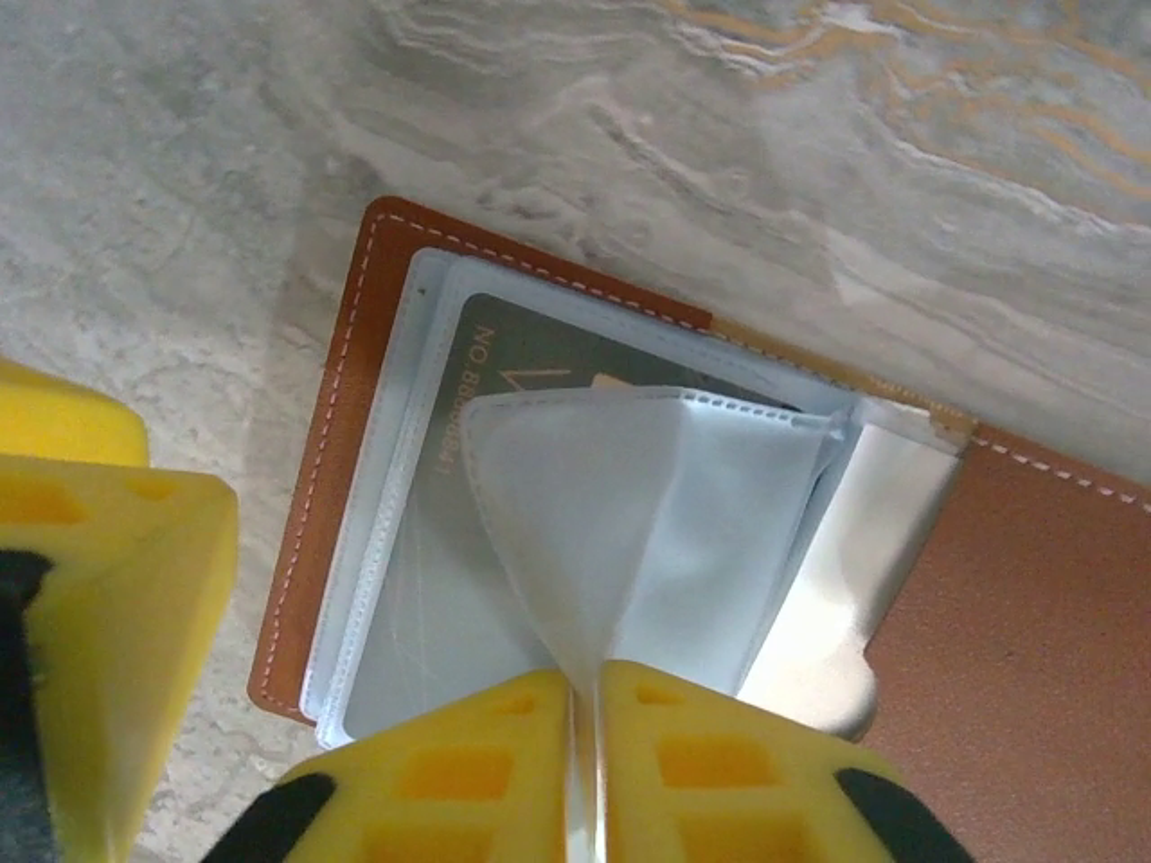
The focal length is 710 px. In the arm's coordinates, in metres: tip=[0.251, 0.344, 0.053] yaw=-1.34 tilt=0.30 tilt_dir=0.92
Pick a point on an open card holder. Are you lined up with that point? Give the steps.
Open card holder: at (1043, 613)
Spot straight below the gripper: (607, 633)
Error right in the image ≈ 0.071 m
Error up in the image ≈ -0.001 m
Image right, in the arm's axes = (cos(yaw), sin(yaw)) = (cos(-1.34), sin(-1.34)) = (0.229, -0.973)
Image up, in the arm's axes = (-sin(yaw), cos(yaw)) = (0.973, 0.229)
Move = error right × image right + error up × image up = 0.071 × (0.229, -0.973) + (-0.001) × (0.973, 0.229) = (0.015, -0.069) m
Goal = tip + move = (0.251, 0.344) + (0.015, -0.069) = (0.266, 0.275) m
Length of the move = √(0.015² + (-0.069)²) = 0.071 m
Lined up (within 0.02 m)? 0.071 ≥ 0.02, so no
